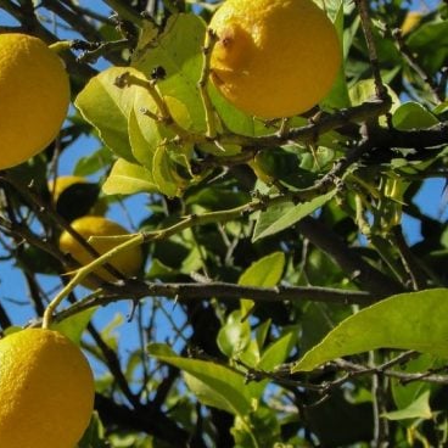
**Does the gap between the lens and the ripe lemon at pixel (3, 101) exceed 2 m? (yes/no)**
no

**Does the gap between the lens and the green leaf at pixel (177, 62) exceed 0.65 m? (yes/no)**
yes

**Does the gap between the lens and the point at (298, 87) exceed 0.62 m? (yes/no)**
yes

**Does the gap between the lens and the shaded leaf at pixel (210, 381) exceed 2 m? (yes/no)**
no

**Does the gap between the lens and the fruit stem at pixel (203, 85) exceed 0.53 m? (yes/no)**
yes

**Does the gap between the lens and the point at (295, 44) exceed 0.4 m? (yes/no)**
yes

